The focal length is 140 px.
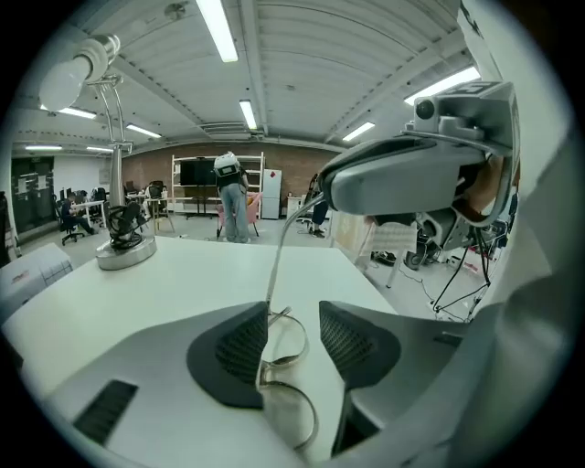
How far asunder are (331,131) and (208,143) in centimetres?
393.1

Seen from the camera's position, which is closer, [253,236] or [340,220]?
[340,220]

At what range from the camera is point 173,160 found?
3.263 metres

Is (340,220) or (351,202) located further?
(340,220)

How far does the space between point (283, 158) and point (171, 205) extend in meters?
4.120

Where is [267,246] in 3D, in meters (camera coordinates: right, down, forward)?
(-0.061, 0.038, 0.358)

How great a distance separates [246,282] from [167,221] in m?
4.280

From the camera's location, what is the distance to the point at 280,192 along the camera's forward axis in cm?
414.0

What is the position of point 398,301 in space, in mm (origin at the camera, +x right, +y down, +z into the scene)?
(1162, 746, 1160)

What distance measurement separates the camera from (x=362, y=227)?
3.744 feet

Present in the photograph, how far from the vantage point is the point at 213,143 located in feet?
12.284

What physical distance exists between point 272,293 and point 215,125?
190.95 inches

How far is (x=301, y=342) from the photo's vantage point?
12.2cm

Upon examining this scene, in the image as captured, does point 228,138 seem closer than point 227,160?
No

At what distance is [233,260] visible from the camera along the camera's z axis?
273 millimetres

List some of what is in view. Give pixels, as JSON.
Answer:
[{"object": "glasses", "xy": [286, 362]}]

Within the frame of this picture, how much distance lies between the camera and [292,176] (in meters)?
4.432

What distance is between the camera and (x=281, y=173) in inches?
156.16
